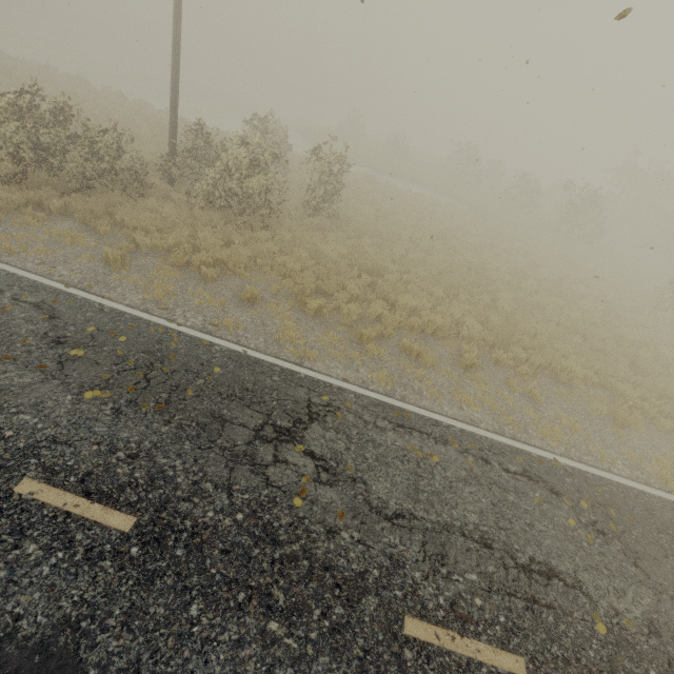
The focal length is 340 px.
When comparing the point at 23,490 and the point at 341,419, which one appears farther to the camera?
the point at 341,419

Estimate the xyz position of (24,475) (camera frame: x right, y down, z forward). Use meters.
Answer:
(-3.92, 1.74, 4.23)

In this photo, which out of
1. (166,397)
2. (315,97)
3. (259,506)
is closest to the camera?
(259,506)

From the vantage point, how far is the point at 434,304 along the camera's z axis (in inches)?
440

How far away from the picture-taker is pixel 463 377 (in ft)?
27.9

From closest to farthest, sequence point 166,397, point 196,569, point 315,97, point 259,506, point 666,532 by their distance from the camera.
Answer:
point 196,569, point 259,506, point 166,397, point 666,532, point 315,97

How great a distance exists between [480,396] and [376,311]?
358cm

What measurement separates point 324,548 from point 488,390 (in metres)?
5.71

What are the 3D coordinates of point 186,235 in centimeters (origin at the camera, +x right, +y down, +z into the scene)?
(-455, -308, 1023)

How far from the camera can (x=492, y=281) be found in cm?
1416

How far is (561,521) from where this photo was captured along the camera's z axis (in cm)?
569

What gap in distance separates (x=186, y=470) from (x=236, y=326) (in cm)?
367

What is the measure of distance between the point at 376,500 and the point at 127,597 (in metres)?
3.24

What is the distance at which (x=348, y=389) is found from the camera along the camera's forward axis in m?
6.96

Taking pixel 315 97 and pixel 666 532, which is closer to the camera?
pixel 666 532

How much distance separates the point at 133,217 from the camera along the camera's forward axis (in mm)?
10023

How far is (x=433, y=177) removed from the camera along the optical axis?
90.3ft

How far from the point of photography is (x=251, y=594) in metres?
3.88

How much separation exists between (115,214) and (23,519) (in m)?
9.11

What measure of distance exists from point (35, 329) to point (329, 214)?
34.3 ft

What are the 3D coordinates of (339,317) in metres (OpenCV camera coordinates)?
(0.07, -0.53, 9.20)

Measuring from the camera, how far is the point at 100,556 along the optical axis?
3.81m

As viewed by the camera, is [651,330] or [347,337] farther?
[651,330]
